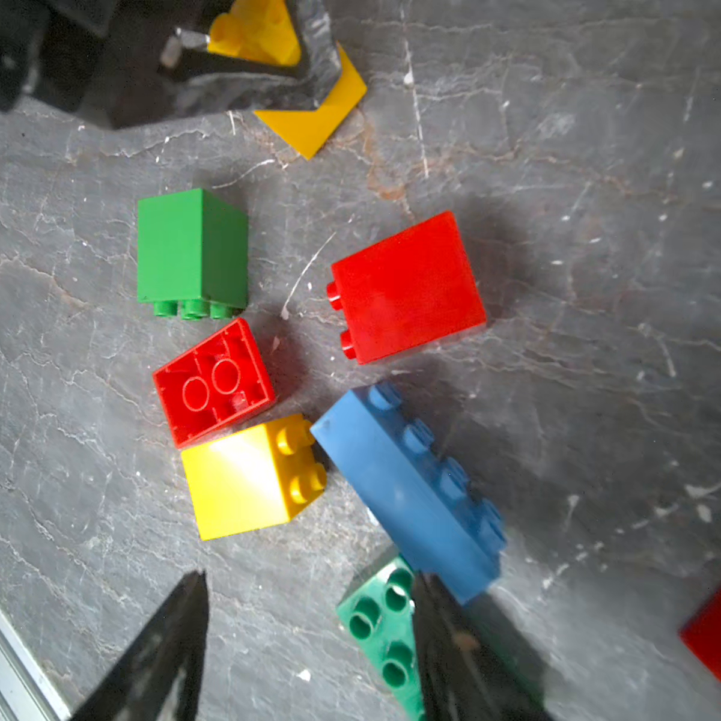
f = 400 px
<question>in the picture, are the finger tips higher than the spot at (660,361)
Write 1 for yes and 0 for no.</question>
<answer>0</answer>
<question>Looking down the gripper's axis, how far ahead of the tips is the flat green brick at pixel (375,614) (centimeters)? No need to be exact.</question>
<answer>2</answer>
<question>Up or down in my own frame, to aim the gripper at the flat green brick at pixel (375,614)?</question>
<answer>down</answer>
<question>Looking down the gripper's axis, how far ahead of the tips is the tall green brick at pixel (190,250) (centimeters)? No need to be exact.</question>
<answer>9</answer>
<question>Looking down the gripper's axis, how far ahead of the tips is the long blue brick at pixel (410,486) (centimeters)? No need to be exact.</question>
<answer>3</answer>
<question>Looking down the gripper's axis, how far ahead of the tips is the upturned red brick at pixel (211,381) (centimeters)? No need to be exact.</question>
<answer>8</answer>
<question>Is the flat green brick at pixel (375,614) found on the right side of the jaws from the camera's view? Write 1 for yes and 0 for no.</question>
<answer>1</answer>
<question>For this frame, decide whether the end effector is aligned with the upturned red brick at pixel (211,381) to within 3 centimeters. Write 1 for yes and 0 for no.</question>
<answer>0</answer>
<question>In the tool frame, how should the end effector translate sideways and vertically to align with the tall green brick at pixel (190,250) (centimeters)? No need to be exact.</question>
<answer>left: 5, then up: 6</answer>
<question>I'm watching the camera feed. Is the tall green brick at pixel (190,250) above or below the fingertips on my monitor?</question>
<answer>above</answer>
